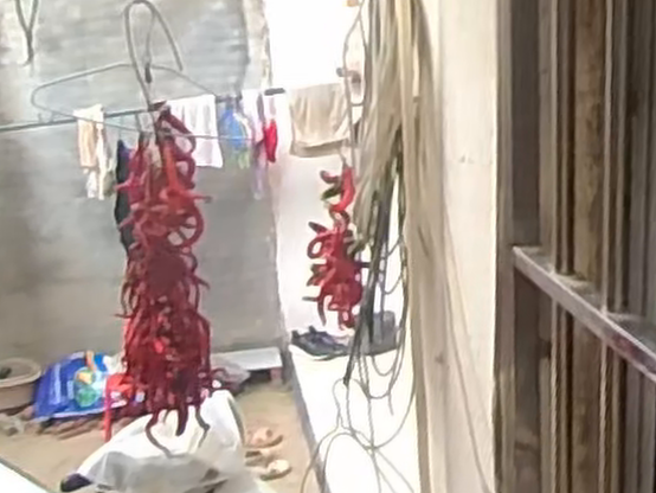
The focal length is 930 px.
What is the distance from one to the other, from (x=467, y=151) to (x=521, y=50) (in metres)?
0.204

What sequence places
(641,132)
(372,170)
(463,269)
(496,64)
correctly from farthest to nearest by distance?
(372,170) > (463,269) > (496,64) > (641,132)

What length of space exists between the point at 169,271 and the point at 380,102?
0.428 meters

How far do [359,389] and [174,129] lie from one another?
22.06 inches

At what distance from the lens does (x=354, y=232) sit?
1.498 m

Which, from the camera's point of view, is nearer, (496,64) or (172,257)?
(496,64)

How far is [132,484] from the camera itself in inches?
74.23

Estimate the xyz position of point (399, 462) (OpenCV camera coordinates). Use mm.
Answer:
(125, 384, 1658)

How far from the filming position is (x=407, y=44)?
138.3 cm

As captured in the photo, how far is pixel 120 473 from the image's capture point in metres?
1.892

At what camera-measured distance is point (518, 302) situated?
110.9 centimetres

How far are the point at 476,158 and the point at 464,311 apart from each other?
9.12 inches

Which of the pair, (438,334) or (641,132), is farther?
(438,334)

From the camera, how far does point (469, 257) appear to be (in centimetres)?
128.2

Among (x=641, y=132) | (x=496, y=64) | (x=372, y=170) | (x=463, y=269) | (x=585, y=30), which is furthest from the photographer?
(x=372, y=170)

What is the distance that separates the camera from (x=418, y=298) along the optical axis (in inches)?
58.66

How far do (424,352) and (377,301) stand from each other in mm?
172

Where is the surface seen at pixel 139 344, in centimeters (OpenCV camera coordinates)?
(-30.6, 15.8, 148.3)

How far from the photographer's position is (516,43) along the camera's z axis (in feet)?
3.437

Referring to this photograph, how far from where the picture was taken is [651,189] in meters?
0.799

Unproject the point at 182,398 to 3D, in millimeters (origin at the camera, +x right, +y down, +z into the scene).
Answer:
(-242, 253, 1526)

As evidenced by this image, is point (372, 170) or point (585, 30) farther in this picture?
point (372, 170)

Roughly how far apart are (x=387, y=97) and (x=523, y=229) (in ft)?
1.282
